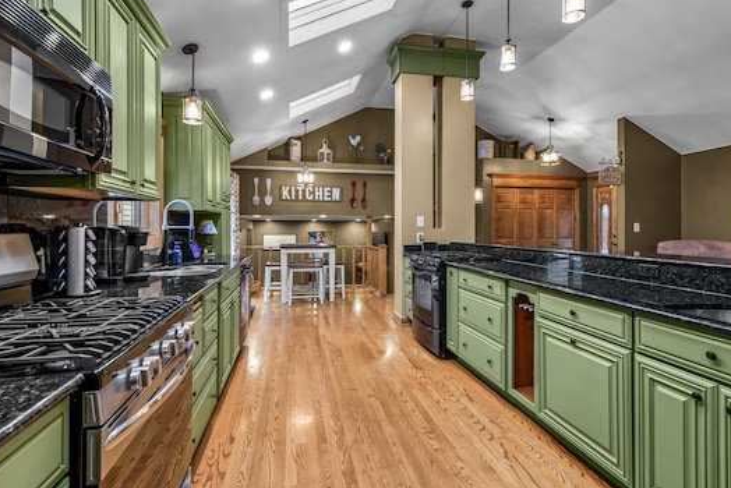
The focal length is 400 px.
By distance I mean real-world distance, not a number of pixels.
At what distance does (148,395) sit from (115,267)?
1.20 meters

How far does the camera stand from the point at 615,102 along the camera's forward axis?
18.0 ft

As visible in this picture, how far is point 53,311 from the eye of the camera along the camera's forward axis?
1341mm

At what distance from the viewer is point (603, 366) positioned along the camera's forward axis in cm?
174

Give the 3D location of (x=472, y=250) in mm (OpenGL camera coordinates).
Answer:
(1162, -62, -4321)

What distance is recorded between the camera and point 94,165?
1374mm

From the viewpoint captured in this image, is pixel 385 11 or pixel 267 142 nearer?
pixel 385 11

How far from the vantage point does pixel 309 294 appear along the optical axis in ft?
20.5

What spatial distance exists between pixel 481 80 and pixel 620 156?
240 centimetres

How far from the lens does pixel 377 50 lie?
463 centimetres

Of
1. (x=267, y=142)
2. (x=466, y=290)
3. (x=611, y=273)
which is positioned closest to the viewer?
(x=611, y=273)

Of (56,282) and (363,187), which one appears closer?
(56,282)

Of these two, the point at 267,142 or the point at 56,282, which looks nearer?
the point at 56,282

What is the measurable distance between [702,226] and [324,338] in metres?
5.76

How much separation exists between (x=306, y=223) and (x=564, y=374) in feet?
20.6

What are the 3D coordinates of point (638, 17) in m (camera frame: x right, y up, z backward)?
(2.80, 2.33, -3.99)

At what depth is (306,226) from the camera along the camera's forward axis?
7.80m

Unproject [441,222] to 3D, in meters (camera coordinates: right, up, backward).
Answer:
(0.91, 0.27, -4.75)

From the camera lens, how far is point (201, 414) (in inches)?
80.0

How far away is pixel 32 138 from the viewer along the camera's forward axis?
3.46ft

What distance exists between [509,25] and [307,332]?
166 inches

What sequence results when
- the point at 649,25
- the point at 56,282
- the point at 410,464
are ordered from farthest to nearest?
the point at 649,25 → the point at 410,464 → the point at 56,282

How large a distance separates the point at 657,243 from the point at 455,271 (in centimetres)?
458
